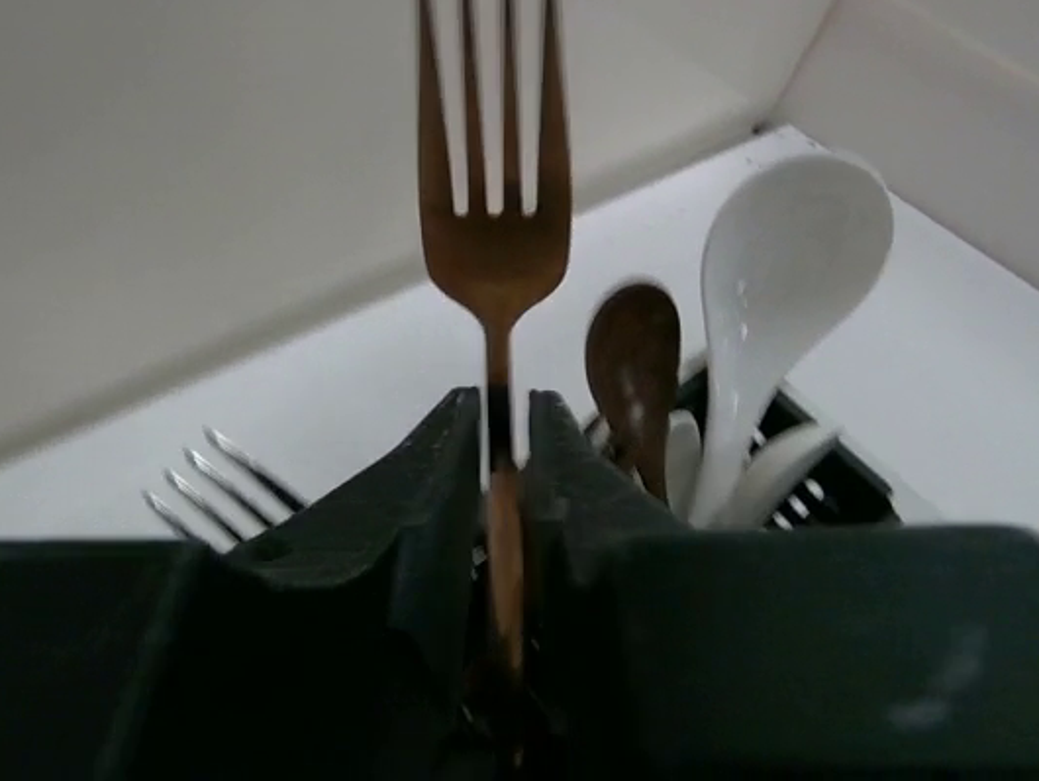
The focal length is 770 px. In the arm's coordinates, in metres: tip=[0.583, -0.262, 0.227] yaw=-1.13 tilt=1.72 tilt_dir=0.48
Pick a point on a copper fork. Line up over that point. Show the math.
Copper fork: pixel (494, 224)
Where the gripper would land: (373, 765)
Offset right in the picture: about -0.007 m, ignoring height (the point only appears right of the landing spot because of the viewpoint)
Offset up in the picture: about 0.025 m
Picture right, in the arm's axes = (cos(yaw), sin(yaw)) = (cos(-1.13), sin(-1.13)) = (0.427, -0.904)
Picture up, in the arm's axes = (-sin(yaw), cos(yaw)) = (0.904, 0.427)
Move = offset right * picture right + offset up * picture up = -0.007 * (0.427, -0.904) + 0.025 * (0.904, 0.427) = (0.020, 0.017) m
Target = tip + move = (0.583, -0.262) + (0.020, 0.017) = (0.603, -0.245) m
Length of the move = sqrt(0.020^2 + 0.017^2) = 0.026 m
Already lined up (within 0.02 m)? 0.026 >= 0.02, so no
